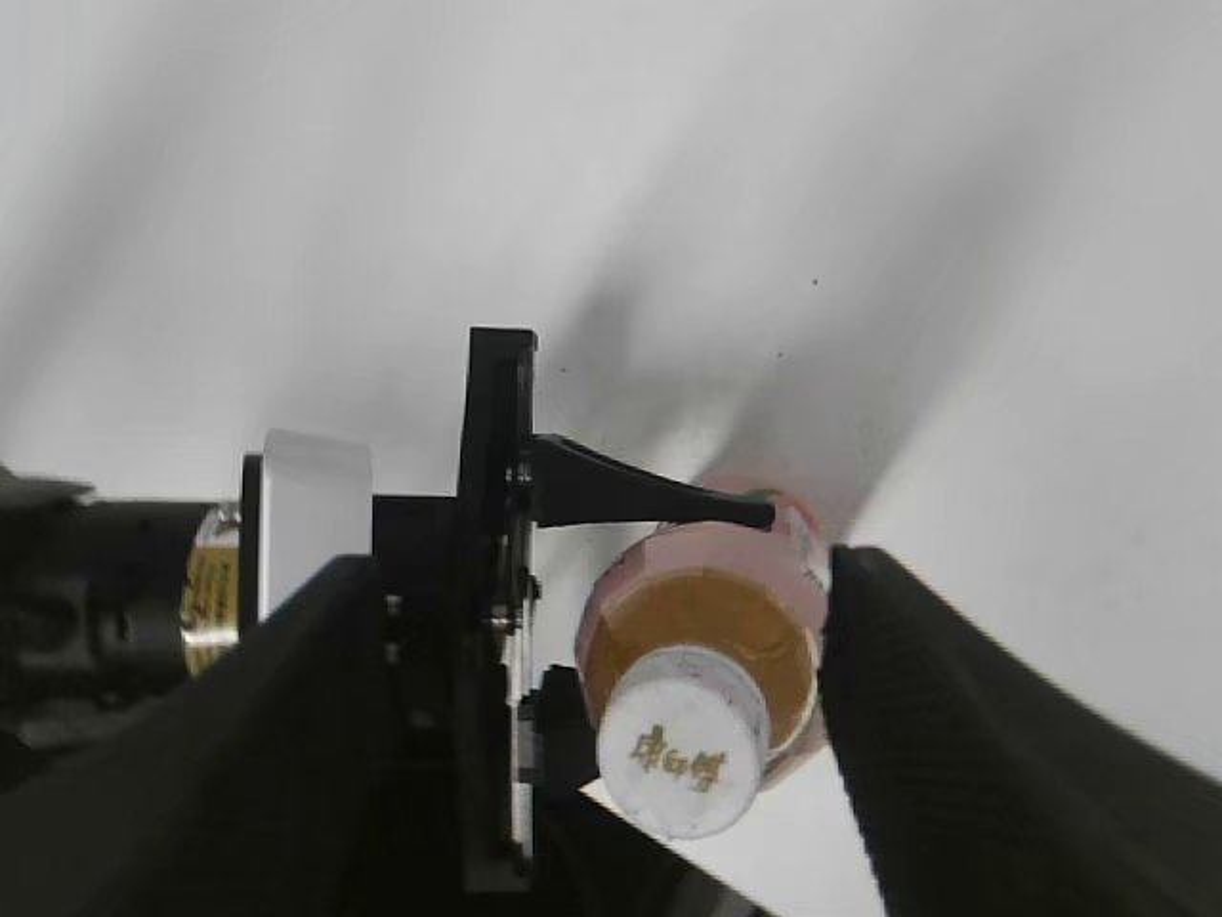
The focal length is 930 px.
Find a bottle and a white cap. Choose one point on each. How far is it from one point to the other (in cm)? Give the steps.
Bottle: pixel (701, 625), depth ≈ 18.9 cm
White cap: pixel (684, 717), depth ≈ 15.4 cm
Gap across the image ≈ 1.0 cm
Depth gap = 18.9 - 15.4 = 3.5 cm
Distance = sqrt(gap across the image^2 + depth gap^2) = sqrt(1.0^2 + 3.5^2) = 3.6 cm
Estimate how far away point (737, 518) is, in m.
0.26
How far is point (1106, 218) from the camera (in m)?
0.34
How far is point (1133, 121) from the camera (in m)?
0.33
